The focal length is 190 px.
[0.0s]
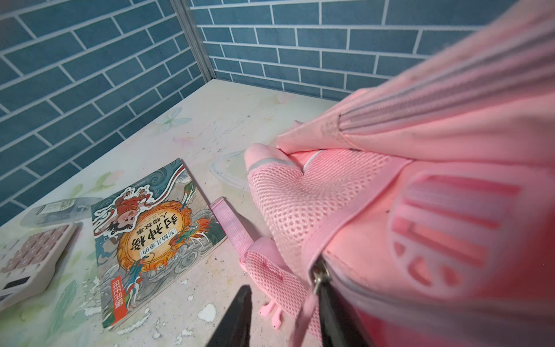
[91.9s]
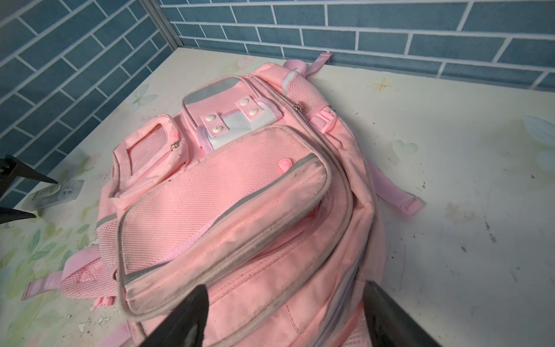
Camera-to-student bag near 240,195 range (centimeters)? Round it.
20

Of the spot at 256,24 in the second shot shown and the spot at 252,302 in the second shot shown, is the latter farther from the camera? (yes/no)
No.

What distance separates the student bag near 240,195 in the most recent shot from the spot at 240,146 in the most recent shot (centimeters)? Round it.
7

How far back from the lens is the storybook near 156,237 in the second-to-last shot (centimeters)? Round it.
31

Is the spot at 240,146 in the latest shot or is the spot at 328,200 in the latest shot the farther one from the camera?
spot at 240,146 in the latest shot

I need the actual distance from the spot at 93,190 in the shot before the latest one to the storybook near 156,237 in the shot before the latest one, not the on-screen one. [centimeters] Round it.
24

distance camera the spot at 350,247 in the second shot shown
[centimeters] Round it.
18

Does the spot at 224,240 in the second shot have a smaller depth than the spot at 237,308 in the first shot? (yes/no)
No.

